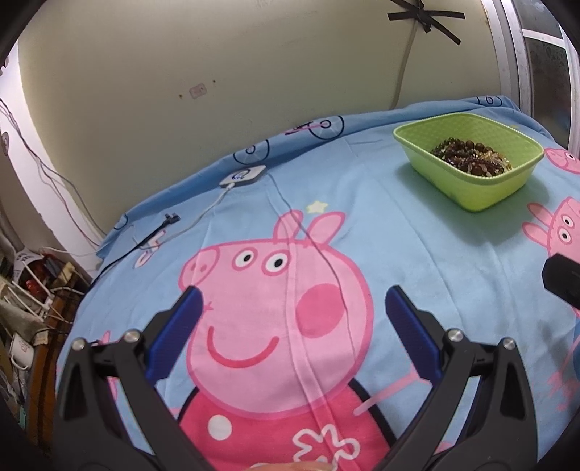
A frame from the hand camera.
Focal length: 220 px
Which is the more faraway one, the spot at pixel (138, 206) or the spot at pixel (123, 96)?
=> The spot at pixel (138, 206)
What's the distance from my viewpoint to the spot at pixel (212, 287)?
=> 23.7 centimeters
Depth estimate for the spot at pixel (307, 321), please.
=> 17.0 centimeters
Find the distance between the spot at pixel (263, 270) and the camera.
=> 22.9 centimeters
